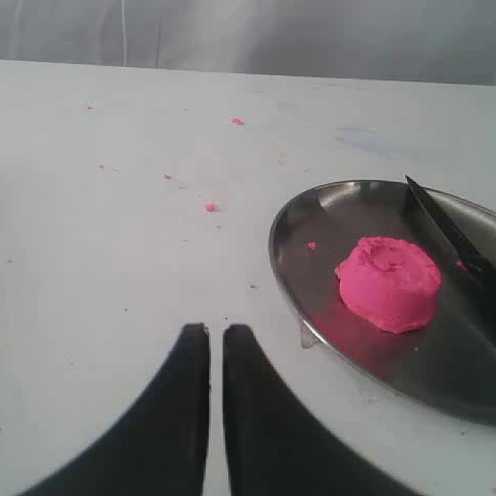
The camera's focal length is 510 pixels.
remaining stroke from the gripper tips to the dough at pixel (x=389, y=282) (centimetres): 20.6
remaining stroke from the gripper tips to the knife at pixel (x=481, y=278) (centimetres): 25.5
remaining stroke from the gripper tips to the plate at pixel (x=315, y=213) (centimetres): 32.1
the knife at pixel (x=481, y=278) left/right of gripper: right
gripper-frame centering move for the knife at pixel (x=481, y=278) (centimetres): right by 20.6, down by 10.6
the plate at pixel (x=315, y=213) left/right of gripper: right
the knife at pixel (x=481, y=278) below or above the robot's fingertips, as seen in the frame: above
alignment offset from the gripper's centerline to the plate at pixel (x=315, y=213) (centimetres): right by 9.0, down by 7.6
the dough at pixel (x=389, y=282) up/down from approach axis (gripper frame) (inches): down by 3.3
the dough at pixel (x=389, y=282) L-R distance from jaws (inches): right by 4.6
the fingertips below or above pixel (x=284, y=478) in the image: above
